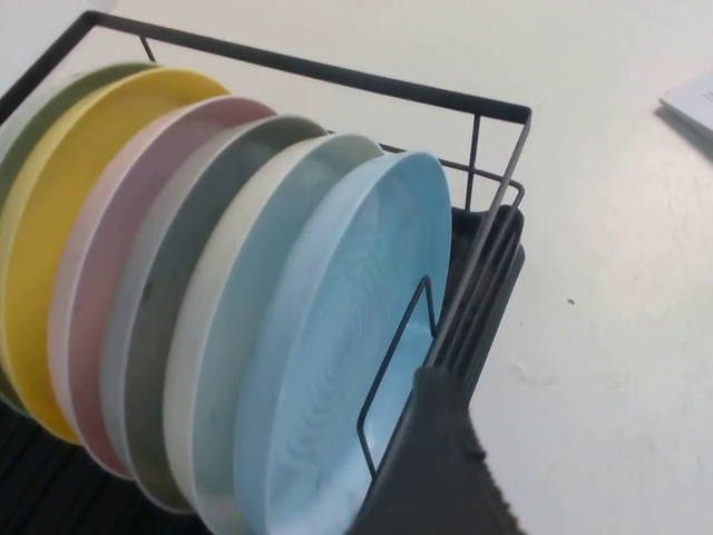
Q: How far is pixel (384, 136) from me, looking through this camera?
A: 492 millimetres
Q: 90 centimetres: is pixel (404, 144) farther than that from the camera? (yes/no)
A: no
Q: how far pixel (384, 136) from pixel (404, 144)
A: 18 millimetres
